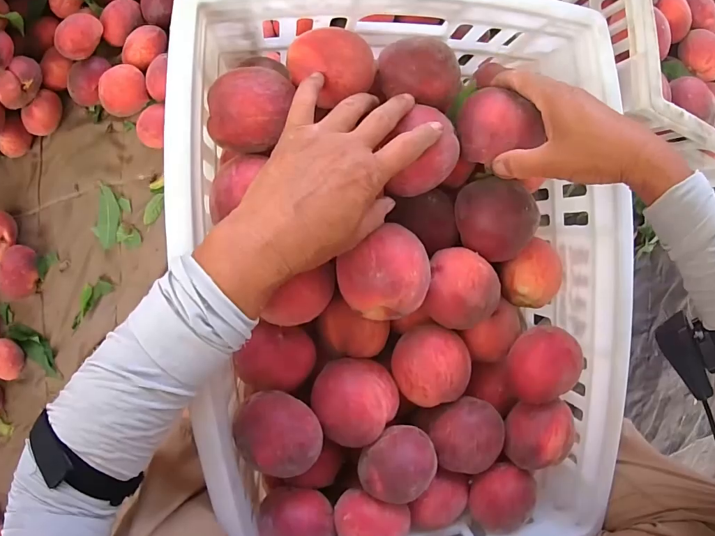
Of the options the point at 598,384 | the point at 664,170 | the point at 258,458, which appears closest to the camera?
the point at 664,170

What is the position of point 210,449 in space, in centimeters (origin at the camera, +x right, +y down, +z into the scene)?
(-10.3, 12.4, 26.3)

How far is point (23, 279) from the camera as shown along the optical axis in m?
0.467

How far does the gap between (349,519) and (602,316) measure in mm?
280

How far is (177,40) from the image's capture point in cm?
24.1

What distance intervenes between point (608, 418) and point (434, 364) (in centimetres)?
16.8

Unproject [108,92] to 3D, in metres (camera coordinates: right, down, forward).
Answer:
(-0.321, -0.223, 0.447)

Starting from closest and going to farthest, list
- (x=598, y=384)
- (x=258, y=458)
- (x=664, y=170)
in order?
(x=664, y=170) → (x=258, y=458) → (x=598, y=384)

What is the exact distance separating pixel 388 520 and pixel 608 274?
0.922ft

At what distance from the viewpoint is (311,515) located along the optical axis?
323 millimetres

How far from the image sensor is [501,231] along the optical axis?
335mm

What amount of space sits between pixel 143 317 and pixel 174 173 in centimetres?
9.3

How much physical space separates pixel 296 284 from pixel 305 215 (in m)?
0.077

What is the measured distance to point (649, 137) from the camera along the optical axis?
0.222 meters

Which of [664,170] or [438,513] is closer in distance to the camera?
[664,170]

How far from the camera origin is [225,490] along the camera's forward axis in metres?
0.269

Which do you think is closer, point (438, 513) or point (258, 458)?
point (258, 458)

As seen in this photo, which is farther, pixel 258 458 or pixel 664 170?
pixel 258 458

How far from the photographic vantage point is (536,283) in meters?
0.355

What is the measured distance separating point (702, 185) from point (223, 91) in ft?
1.083

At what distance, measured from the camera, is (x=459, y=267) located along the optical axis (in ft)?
1.070

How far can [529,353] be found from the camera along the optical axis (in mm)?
337

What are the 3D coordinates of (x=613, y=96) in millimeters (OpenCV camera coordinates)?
(211, -145, 289)
